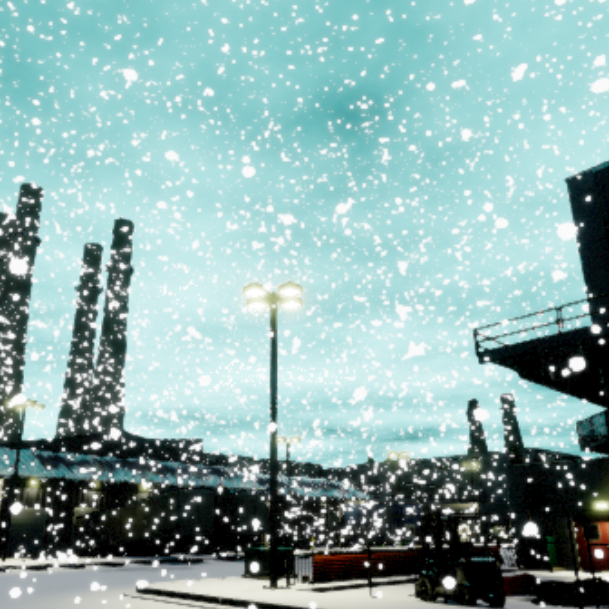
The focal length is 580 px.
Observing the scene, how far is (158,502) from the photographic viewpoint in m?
37.9

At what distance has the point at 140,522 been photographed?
38921mm

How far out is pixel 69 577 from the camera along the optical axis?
2579 cm

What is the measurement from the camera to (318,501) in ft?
244

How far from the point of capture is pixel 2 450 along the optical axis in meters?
43.3

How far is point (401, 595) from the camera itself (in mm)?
17189

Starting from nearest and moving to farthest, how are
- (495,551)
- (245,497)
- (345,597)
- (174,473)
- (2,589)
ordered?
(345,597) → (2,589) → (495,551) → (245,497) → (174,473)

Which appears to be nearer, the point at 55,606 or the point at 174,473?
the point at 55,606

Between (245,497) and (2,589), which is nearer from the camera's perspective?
(2,589)

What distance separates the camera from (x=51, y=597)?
17.9 m

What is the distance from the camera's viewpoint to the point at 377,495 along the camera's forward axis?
73949 millimetres

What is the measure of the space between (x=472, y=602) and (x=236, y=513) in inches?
1109

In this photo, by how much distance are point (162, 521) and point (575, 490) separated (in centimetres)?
2486

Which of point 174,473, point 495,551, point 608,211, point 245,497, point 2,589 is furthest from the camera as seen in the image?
point 174,473

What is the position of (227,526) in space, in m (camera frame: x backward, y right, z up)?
(-39.92, -5.54, -15.96)

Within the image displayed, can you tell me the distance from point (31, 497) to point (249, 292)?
1361 inches

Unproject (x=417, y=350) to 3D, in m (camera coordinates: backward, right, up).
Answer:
(-7.98, 1.53, -0.69)

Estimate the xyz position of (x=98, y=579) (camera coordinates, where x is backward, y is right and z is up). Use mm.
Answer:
(-24742, -9206, -12370)

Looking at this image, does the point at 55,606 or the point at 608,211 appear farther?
the point at 608,211

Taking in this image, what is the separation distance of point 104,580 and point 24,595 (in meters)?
5.87

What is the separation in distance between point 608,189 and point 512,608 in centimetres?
1584

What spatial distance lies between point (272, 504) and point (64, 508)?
34689 millimetres

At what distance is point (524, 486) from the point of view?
96.9ft
